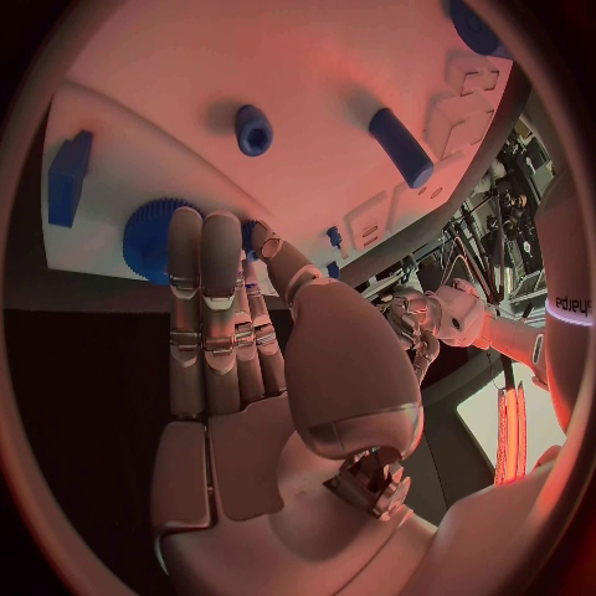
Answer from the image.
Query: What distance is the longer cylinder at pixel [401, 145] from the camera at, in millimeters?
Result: The longer cylinder at pixel [401, 145] sits about 61 millimeters away.
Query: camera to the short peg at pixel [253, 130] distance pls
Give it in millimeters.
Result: Roughly 46 millimeters from the viewpoint.
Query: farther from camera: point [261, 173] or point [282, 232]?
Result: That's point [282, 232].
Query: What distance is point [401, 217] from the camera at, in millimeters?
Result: It's about 223 millimeters away.
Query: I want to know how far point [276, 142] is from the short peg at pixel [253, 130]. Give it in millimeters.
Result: Somewhere around 29 millimeters.
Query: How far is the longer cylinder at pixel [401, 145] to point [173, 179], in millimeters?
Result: Around 121 millimeters, point to point.
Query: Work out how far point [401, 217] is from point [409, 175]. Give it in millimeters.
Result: Approximately 204 millimeters.
